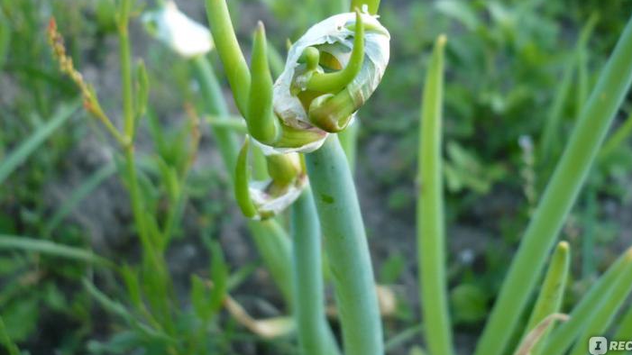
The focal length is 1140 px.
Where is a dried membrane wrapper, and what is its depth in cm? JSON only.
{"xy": [342, 50], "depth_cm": 31.7}
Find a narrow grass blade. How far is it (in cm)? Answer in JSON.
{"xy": [563, 98], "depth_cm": 54.7}
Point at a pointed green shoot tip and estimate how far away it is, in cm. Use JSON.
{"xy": [225, 37], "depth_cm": 30.8}
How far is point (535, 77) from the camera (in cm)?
62.3
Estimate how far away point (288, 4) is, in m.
0.70
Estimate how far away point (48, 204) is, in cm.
58.0
